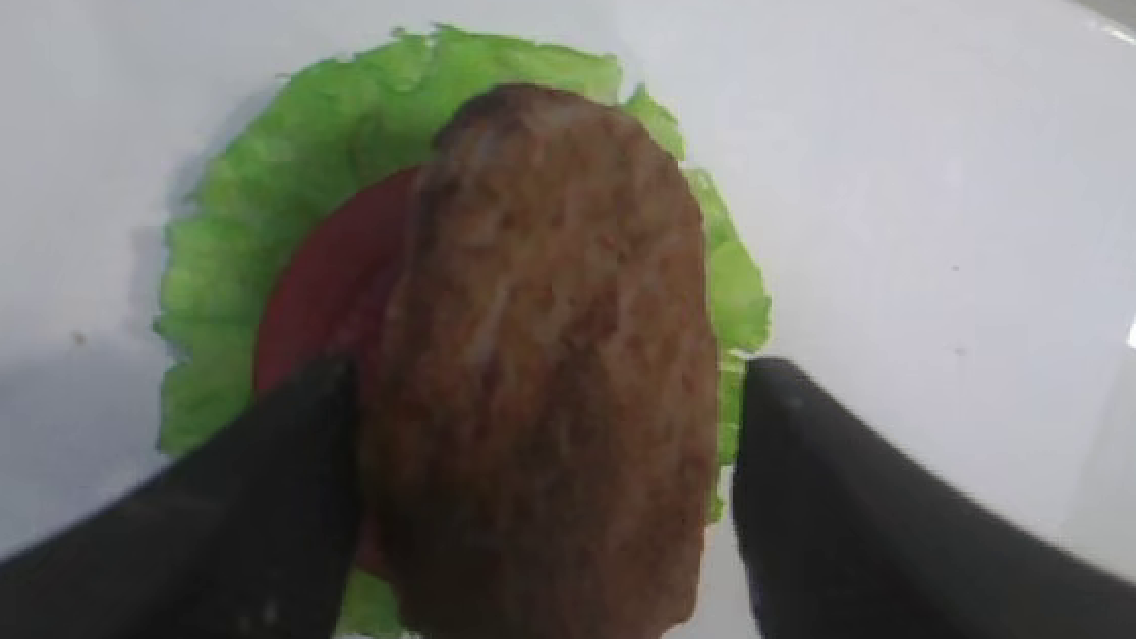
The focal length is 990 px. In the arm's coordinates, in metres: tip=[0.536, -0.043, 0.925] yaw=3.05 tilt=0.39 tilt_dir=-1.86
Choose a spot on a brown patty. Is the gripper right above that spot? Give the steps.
Brown patty: pixel (548, 381)
Where the gripper would land: (553, 432)
Offset right in the picture ≈ -0.002 m
Offset up in the picture ≈ 0.008 m
Picture right, in the arm's axes = (cos(yaw), sin(yaw)) = (cos(3.05), sin(3.05)) = (-0.996, 0.091)
Picture up, in the arm's axes = (-sin(yaw), cos(yaw)) = (-0.091, -0.996)
Move = offset right × picture right + offset up × picture up = -0.002 × (-0.996, 0.091) + 0.008 × (-0.091, -0.996) = (0.001, -0.008) m
Goal = tip + move = (0.536, -0.043) + (0.001, -0.008) = (0.537, -0.051) m
Length of the move = √(0.001² + (-0.008)²) = 0.008 m
Lined up (within 0.02 m)? 0.008 < 0.02, so yes
